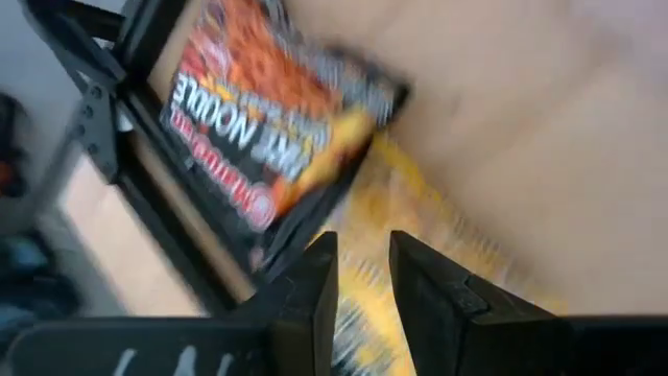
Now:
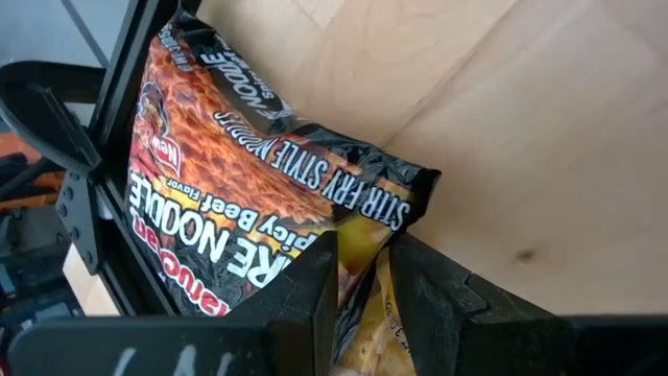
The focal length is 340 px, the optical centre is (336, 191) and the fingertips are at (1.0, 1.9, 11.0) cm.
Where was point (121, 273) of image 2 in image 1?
[137, 180]
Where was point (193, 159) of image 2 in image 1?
[240, 63]
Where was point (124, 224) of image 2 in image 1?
[147, 132]
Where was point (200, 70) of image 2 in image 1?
out of view
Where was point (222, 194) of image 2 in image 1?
[258, 91]
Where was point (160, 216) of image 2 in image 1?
[201, 108]
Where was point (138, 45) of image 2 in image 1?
out of view
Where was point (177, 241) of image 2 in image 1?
[213, 128]
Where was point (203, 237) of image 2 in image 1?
[235, 125]
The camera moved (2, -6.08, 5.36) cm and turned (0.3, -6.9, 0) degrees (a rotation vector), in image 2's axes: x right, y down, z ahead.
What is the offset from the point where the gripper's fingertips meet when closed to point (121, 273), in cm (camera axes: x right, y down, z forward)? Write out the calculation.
Same point in image 1: (137, 180)
Lens distortion: small
Without the rotation = (137, 180) rotated by (-0.3, 6.9, 0) degrees = (189, 182)
Disparity in y = 182 - 273 = -91 px
Pixels from centre = 182 - 191 = -9 px
Depth = (focal length × move down - pixels from centre × move ahead) / disparity = (340 × (-6.08) - (-9) × 5.36) / (-91) = (-2067.2 - (-48.24)) / (-91) = -2018.96 / (-91) = 22.2 cm
Right of the camera ≈ -14.2 cm
Down from the camera ≈ 5.4 cm
Offset = (right, down, depth) - fingertips = (-14.2, 5.4, 22.2) - (1.0, 1.9, 11.0) = (-15.2, 3.5, 11.2) cm
Is that point where the fingertips would close? no
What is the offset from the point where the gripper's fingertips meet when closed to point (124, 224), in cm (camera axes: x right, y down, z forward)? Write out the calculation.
Same point in image 1: (147, 132)
Lens distortion: small
Without the rotation = (147, 132) rotated by (-0.3, 6.9, 0) degrees = (198, 137)
Disparity in y = 137 - 224 = -87 px
Pixels from centre = 137 - 191 = -54 px
Depth = (focal length × move down - pixels from centre × move ahead) / disparity = (340 × (-6.08) - (-54) × 5.36) / (-87) = (-2067.2 - (-289.44)) / (-87) = -1777.76 / (-87) = 20.4 cm
Right of the camera ≈ -12.9 cm
Down from the camera ≈ 2.0 cm
Offset = (right, down, depth) - fingertips = (-12.9, 2.0, 20.4) - (1.0, 1.9, 11.0) = (-13.9, 0.1, 9.4) cm
Is that point where the fingertips would close? no
